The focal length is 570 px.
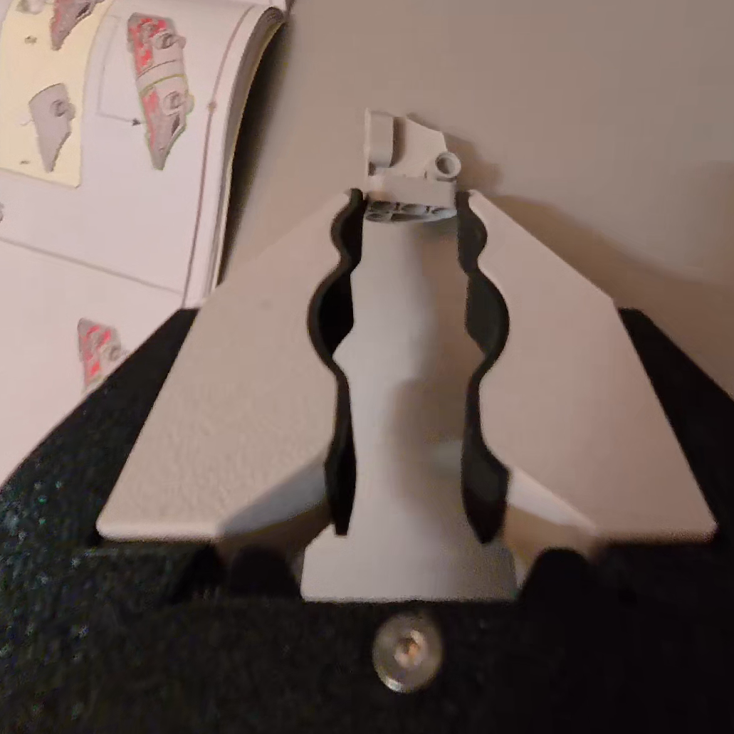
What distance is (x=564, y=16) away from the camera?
0.512ft

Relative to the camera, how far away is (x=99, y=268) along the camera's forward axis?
0.20 metres

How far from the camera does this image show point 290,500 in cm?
7.2

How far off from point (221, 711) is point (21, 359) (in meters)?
0.20

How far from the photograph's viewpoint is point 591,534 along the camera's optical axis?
0.07 metres

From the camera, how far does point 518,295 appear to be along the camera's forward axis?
9.6cm

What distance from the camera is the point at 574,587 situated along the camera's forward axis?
0.06 metres

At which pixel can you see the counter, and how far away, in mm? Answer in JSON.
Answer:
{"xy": [617, 33], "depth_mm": 152}

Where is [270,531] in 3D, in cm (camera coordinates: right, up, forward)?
(-1.1, -1.8, 7.2)

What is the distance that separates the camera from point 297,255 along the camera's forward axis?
0.11 meters

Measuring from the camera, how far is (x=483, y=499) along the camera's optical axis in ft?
0.26

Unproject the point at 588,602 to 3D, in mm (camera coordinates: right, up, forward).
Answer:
(22, -22, 61)
